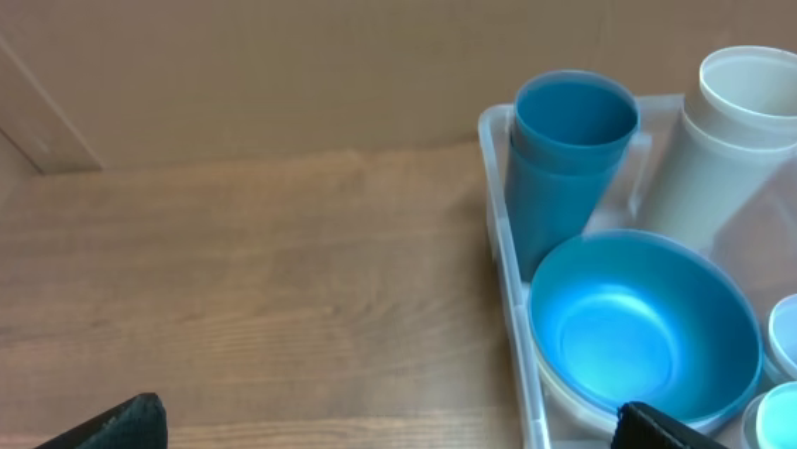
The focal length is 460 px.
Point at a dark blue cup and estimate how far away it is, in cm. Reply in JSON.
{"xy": [576, 126], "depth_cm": 37.6}
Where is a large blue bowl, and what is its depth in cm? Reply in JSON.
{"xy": [643, 325], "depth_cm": 42.3}
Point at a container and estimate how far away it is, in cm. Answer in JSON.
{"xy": [779, 242], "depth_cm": 41.0}
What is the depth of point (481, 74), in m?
0.554
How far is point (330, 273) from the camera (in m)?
0.523
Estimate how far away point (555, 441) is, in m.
0.398
